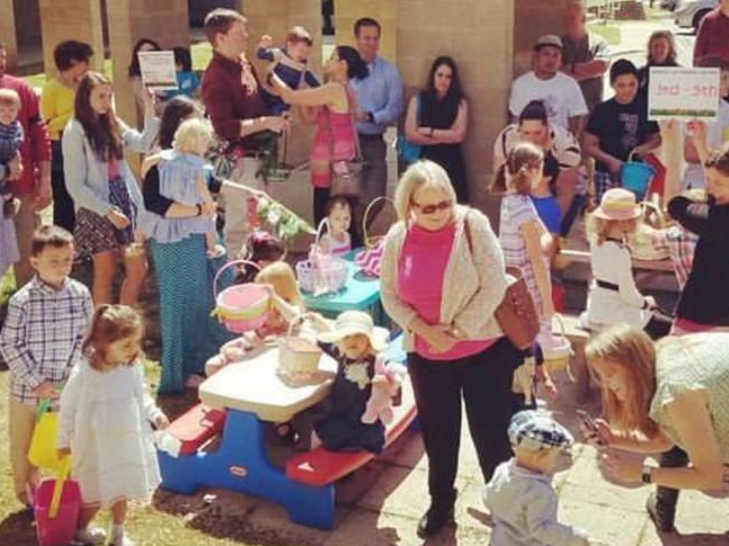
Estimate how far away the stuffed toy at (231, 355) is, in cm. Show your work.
Edge pixels: (204, 366), (259, 337)
True span ≈ 33.0 cm
Apparent span = √((259 − 204)² + (366 − 337)²) = 62 px
Focal length ≈ 1170 px
Depth = focal length × true span ÷ apparent span = 1170 × 33.0 ÷ 62 = 622.7 cm
